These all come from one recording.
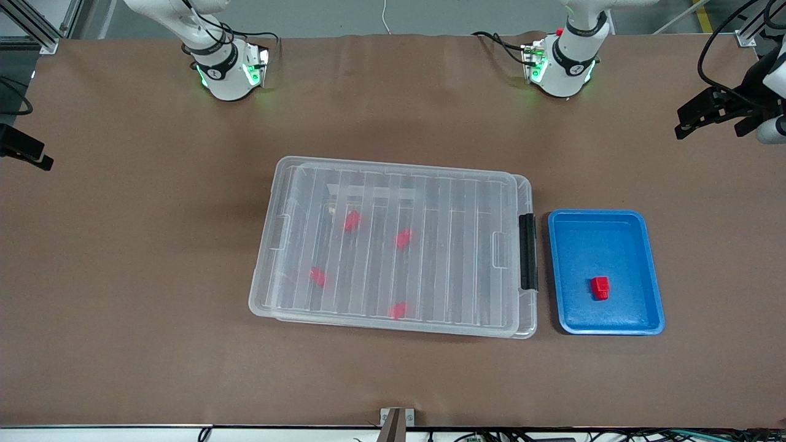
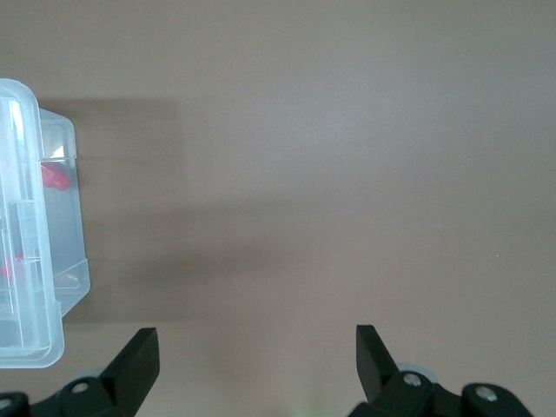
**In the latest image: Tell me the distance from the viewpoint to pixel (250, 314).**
65.4 cm

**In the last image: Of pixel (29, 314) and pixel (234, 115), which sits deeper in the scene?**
Pixel (234, 115)

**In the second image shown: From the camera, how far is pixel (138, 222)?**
62.7 cm

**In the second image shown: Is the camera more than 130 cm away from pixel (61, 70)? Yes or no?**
No

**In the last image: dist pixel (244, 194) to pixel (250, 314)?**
23.5 cm

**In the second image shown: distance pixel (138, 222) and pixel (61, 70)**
29.7 cm

